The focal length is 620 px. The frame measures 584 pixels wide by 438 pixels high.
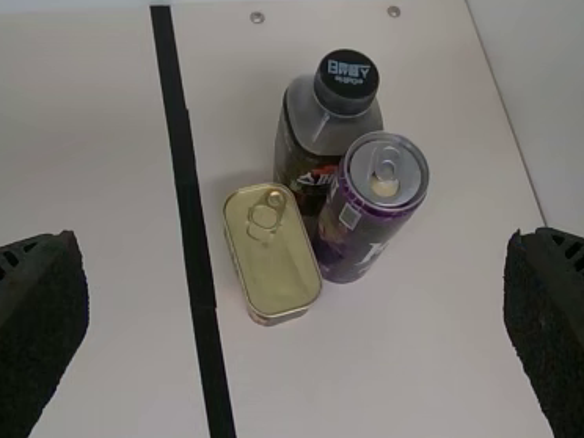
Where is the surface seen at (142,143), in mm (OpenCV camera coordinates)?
(-126, -64, 532)

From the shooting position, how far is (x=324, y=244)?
0.454m

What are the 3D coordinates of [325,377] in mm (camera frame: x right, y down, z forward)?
(27, 122, 476)

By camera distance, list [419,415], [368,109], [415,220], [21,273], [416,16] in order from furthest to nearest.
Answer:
[416,16] > [415,220] > [419,415] > [368,109] > [21,273]

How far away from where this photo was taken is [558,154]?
0.523m

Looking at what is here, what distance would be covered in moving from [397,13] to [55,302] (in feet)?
1.928

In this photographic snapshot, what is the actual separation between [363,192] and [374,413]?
7.57 inches

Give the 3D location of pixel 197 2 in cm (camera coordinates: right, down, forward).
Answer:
(-9.0, -20.7, 59.1)

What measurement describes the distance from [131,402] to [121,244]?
0.398ft

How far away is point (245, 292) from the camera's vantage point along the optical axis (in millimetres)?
449

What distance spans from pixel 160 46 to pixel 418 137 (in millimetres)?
251

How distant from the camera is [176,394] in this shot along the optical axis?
18.04 inches

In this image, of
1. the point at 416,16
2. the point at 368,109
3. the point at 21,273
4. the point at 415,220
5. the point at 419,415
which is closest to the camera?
the point at 21,273

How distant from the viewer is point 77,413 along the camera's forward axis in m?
0.446

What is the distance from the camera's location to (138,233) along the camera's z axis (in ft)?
1.644

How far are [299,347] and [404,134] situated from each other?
0.222 meters

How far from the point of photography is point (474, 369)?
1.616 feet

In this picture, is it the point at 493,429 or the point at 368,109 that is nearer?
the point at 368,109

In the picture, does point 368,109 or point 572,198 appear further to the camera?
point 572,198

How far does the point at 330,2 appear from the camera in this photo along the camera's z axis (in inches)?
24.23

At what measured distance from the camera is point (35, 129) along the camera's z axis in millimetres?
524

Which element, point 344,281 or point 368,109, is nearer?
point 368,109

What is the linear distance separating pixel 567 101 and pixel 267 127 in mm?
259
